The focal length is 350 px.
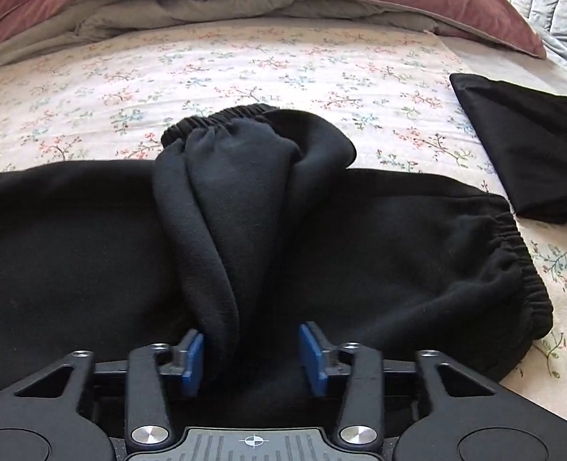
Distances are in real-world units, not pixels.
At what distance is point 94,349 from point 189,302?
7.0cm

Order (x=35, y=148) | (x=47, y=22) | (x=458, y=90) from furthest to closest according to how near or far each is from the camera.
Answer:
(x=47, y=22), (x=458, y=90), (x=35, y=148)

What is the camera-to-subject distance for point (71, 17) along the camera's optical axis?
626 millimetres

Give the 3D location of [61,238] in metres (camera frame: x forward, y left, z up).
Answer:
(0.220, 0.158, -0.004)

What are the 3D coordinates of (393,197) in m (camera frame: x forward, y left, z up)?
(0.246, -0.078, 0.024)

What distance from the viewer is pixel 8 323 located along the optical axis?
17.2cm

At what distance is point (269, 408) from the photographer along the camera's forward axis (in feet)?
0.449

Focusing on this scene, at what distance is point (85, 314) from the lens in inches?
7.17

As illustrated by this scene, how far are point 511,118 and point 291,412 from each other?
361 millimetres

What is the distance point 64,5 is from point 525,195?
37.34 inches

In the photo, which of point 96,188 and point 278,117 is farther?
point 278,117

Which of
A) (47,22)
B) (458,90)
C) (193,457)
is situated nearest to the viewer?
(193,457)

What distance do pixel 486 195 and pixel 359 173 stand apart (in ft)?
0.324

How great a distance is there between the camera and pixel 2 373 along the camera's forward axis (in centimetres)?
14.7

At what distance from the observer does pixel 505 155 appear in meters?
0.287

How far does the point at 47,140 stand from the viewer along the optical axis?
13.07 inches

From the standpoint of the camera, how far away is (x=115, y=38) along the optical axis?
26.10 inches

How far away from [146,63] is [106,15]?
33.1cm

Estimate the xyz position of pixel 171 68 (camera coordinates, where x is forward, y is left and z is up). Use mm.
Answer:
(464, 158, 238)

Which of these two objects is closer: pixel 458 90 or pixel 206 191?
pixel 206 191

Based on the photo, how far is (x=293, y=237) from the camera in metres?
0.217

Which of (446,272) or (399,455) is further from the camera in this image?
(446,272)

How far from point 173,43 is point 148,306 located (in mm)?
543
